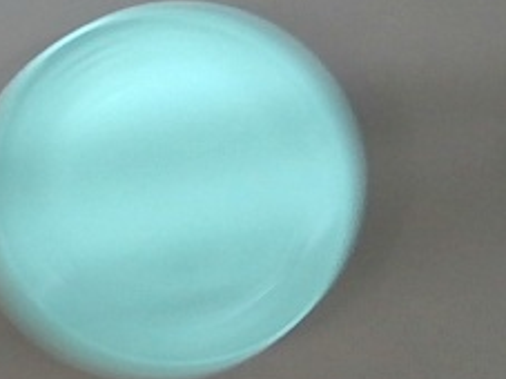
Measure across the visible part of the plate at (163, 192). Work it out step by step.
Physical span: about 19.7 cm
Opposite edges: (33, 57), (298, 322)
Span in pixels = sqrt((298 - 33)^2 + (322 - 57)^2) = 375 px
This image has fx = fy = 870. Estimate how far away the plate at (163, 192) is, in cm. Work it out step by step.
Depth = focal length * physical span / span in pixels = 870 * 19.7 / 375 = 45.7 cm
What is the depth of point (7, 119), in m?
0.443
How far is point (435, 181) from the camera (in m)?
0.476
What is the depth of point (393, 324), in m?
0.493
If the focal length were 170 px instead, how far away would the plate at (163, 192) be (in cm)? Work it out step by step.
Depth = focal length * physical span / span in pixels = 170 * 19.7 / 375 = 8.9 cm
